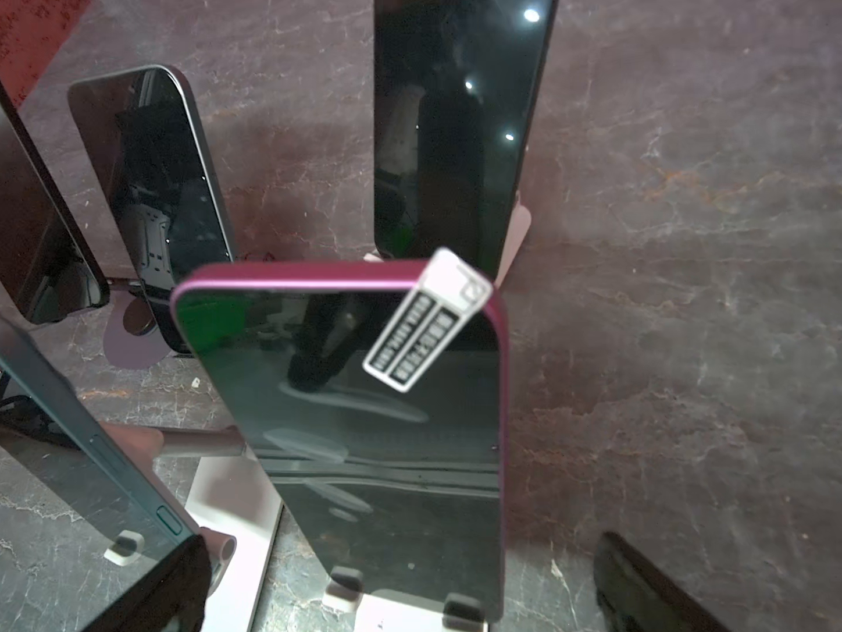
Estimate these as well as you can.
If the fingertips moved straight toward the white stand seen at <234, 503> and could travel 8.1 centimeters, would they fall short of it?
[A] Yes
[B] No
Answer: [A]
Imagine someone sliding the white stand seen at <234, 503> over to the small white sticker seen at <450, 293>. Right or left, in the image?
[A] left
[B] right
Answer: [B]
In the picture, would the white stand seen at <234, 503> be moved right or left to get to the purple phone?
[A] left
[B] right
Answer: [B]
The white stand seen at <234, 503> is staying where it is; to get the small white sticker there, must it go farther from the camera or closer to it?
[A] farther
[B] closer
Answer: [A]
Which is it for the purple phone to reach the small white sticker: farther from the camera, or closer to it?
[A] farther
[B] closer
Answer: [B]
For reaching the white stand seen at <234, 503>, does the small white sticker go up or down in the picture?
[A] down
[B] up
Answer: [A]
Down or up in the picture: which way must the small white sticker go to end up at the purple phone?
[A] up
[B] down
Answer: [B]
